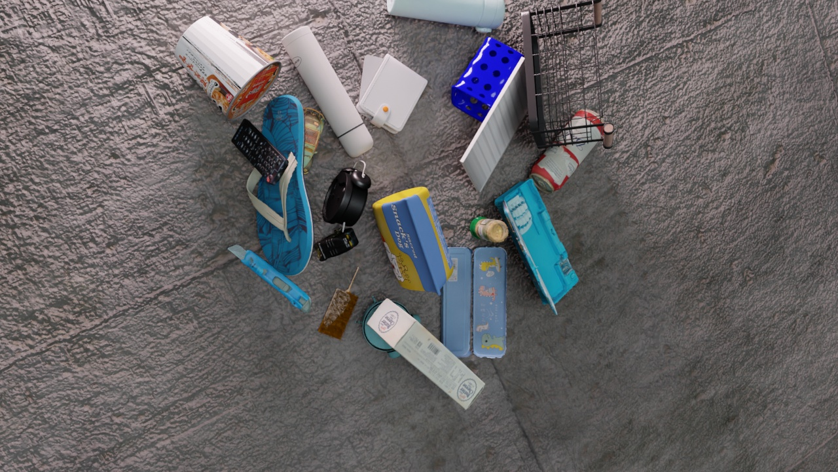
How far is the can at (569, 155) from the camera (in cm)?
113.8
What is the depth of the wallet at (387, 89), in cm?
104.5
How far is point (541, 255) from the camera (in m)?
1.06
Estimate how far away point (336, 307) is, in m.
1.05
